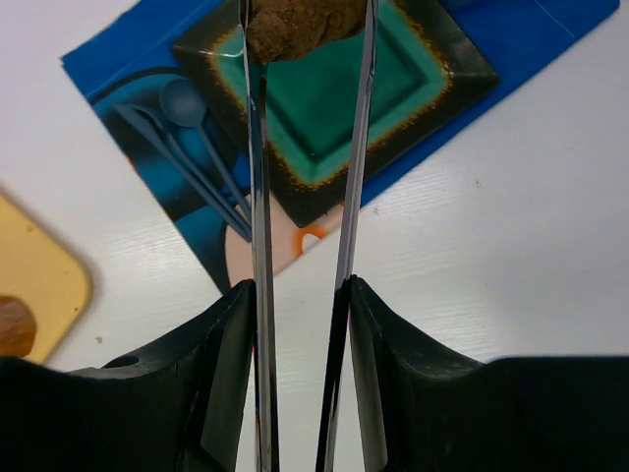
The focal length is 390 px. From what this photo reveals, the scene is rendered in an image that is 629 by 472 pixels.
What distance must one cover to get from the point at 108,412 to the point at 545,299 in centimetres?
36.6

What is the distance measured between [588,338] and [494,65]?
24.7cm

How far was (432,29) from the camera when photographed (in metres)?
0.323

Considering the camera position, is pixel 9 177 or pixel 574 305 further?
pixel 9 177

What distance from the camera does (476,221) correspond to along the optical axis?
0.336 meters

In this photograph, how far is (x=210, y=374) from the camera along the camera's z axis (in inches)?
2.61

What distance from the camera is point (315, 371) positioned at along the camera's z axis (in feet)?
1.138

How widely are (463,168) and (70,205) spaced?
368 mm

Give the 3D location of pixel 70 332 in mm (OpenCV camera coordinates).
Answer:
(-236, 90, 368)

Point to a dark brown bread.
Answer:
(300, 24)

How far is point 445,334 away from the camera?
33.7 centimetres

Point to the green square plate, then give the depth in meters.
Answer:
[393, 88], 0.328 meters

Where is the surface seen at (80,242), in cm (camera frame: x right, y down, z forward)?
(-22.7, 0.3, 37.0)

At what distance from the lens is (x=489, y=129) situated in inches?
13.23

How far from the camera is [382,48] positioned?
1.080ft

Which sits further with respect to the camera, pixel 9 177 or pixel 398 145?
pixel 9 177

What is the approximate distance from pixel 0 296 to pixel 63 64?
23.2 centimetres

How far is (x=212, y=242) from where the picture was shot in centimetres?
35.3

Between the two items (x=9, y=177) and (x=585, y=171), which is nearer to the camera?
(x=585, y=171)
